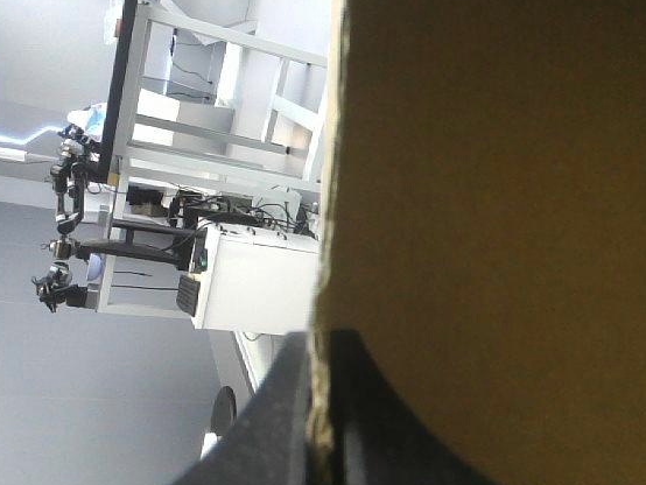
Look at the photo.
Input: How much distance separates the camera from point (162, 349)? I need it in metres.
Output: 3.70 m.
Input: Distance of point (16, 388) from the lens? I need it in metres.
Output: 3.01 m.
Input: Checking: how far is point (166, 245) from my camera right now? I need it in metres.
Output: 2.87 m.
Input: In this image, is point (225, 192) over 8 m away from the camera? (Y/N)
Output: N.
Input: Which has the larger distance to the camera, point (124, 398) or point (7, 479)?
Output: Point (124, 398).
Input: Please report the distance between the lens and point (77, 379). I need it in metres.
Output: 3.22 m.
